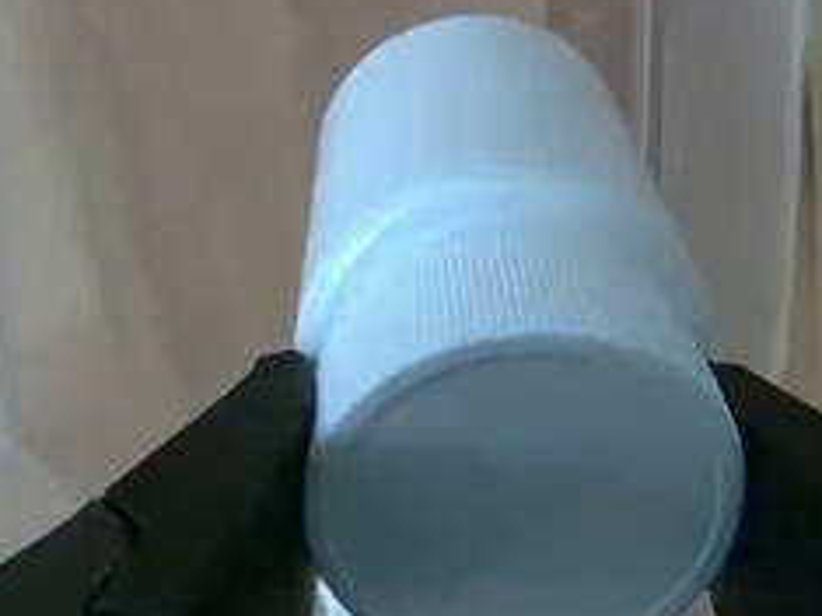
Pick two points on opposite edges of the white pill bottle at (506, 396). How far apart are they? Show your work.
True size ≈ 3.1 cm
Edge pixels: (316, 407), (718, 385)
Size in the image = √((718 - 316)² + (407 - 385)²) = 403 px
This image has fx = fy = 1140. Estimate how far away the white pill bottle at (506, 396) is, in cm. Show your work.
Depth = focal length · true size / size in the image = 1140 · 3.1 / 403 = 8.8 cm
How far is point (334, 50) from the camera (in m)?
0.192
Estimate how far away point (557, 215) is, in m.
0.098
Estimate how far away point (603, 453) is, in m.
0.087
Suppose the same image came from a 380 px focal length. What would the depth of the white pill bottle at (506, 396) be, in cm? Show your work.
Depth = focal length · true size / size in the image = 380 · 3.1 / 403 = 2.9 cm
